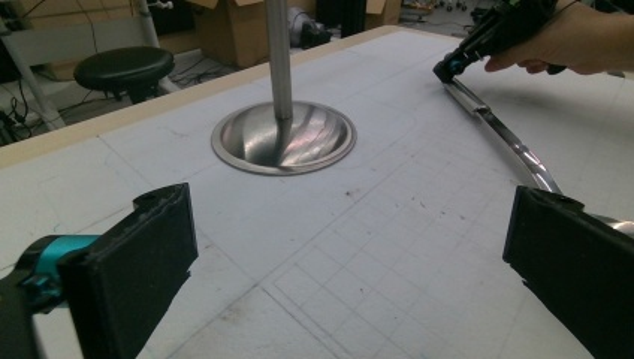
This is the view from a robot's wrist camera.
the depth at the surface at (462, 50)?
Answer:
It's 399 mm away.
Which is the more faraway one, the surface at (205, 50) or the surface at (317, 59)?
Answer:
The surface at (205, 50), it's more distant.
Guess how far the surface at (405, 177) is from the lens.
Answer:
That's 288 mm.
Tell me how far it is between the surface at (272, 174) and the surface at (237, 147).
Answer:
It's about 53 mm.
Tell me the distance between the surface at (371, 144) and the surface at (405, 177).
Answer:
Estimated: 57 mm.
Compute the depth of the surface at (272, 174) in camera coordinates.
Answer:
Maybe 285 mm.
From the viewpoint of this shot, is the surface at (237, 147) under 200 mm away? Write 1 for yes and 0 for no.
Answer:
0
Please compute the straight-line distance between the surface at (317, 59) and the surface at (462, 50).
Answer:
Around 225 mm, point to point.
